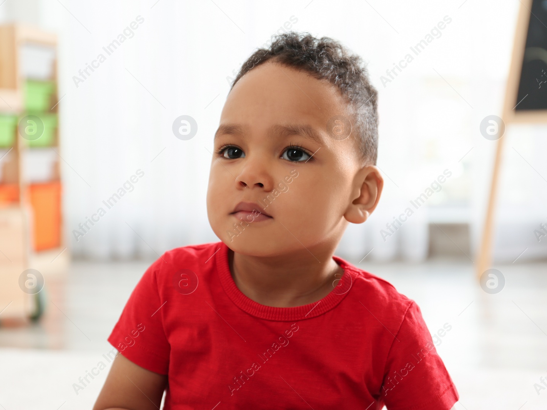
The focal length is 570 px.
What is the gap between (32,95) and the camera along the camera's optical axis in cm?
264

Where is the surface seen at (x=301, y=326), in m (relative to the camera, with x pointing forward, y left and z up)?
(0.73, -0.04, -0.16)

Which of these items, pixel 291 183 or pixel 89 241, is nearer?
pixel 291 183

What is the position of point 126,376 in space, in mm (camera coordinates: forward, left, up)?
(778, 203, -237)

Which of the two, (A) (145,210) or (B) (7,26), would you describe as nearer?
(B) (7,26)

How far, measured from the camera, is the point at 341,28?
2.70 metres

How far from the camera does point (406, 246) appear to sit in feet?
9.12

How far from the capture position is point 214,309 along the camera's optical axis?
29.7 inches

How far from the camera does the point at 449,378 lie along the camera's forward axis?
73 centimetres

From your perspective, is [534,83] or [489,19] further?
[489,19]

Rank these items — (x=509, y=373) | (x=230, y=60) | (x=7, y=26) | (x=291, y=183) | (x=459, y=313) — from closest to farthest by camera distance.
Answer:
(x=291, y=183), (x=509, y=373), (x=459, y=313), (x=7, y=26), (x=230, y=60)

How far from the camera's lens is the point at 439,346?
1635 mm

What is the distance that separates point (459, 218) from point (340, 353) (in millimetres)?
2437

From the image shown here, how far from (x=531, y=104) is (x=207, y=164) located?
1518 mm

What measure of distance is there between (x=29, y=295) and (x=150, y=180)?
1239 millimetres

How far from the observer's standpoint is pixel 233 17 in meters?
2.79

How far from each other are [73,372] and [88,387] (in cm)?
10

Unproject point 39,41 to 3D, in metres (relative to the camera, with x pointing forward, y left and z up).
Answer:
(2.59, 1.08, 0.75)

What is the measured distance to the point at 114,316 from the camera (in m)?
1.92

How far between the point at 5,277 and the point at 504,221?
7.20 ft

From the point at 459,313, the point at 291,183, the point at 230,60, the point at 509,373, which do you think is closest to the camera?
the point at 291,183

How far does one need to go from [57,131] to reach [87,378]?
1793 mm

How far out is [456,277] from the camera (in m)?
2.47
